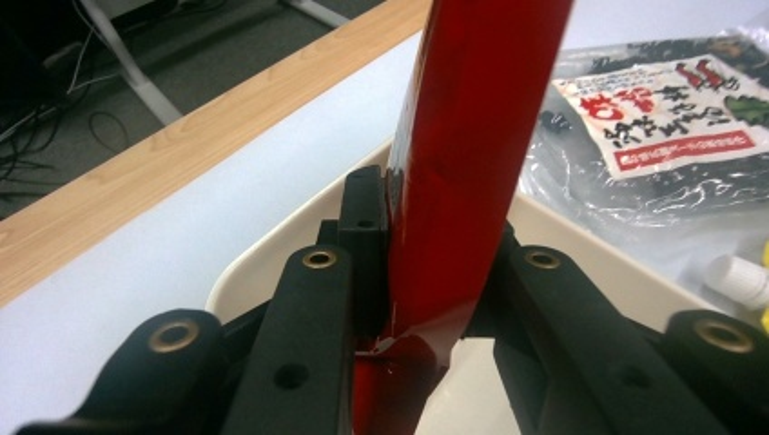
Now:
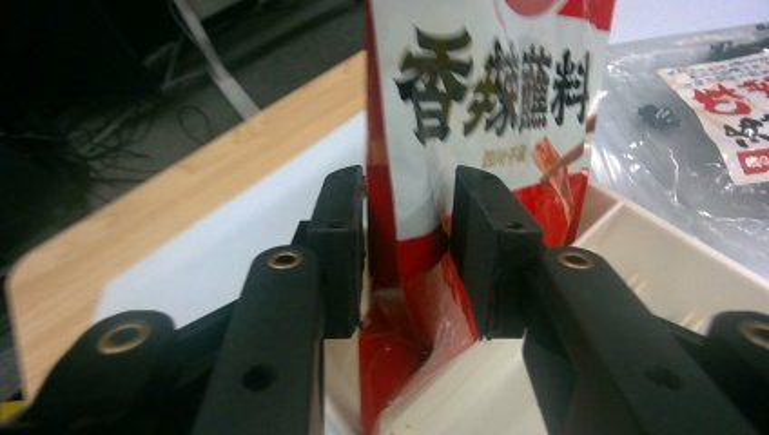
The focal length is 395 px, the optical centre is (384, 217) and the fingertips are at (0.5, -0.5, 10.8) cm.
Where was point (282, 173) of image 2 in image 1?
[205, 180]
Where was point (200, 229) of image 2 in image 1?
[115, 241]
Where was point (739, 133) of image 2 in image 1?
[615, 135]
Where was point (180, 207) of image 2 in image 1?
[91, 220]
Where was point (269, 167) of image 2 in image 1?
[191, 175]
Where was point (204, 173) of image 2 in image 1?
[117, 183]
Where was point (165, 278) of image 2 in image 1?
[76, 295]
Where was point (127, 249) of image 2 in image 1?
[27, 268]
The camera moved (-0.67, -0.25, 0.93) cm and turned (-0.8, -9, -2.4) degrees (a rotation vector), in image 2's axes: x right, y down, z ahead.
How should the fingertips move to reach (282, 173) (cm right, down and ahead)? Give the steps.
Match in image 1: (205, 180)
Lens distortion: small
Without the rotation = (205, 180) rotated by (0.8, 9, 2.4) degrees = (277, 171)
Parallax in x = 277 - 282 = -5 px, too small to triangulate
Depth ≈ 28.3 cm
Right of the camera = (x - centre x) × depth / focal length = (282 - 384) × 28.3 / 395 = -7.3 cm
Down from the camera = (y - centre y) × depth / focal length = (173 - 217) × 28.3 / 395 = -3.2 cm
Offset = (right, down, depth) - fingertips = (-7.3, -3.2, 28.3) - (0.5, -0.5, 10.8) = (-7.8, -2.7, 17.5) cm
Would closing now pinch that exact spot? no
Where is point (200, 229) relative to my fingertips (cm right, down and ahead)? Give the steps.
Match in image 1: (115, 241)
Lens distortion: small
Without the rotation = (115, 241) rotated by (0.8, 9, 2.4) degrees = (197, 225)
Parallax in y = 225 - 229 = -4 px, too small to triangulate
Depth ≈ 26.5 cm
Right of the camera = (x - centre x) × depth / focal length = (200 - 384) × 26.5 / 395 = -12.3 cm
Down from the camera = (y - centre y) × depth / focal length = (229 - 217) × 26.5 / 395 = 0.8 cm
Offset = (right, down, depth) - fingertips = (-12.3, 0.8, 26.5) - (0.5, -0.5, 10.8) = (-12.8, 1.3, 15.7) cm
Would closing now pinch that exact spot? no
